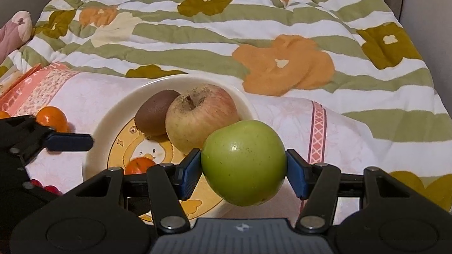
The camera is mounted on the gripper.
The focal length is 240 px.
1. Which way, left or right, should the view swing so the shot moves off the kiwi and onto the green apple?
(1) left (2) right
(2) right
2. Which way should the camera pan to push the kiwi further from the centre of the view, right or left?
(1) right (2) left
(1) right
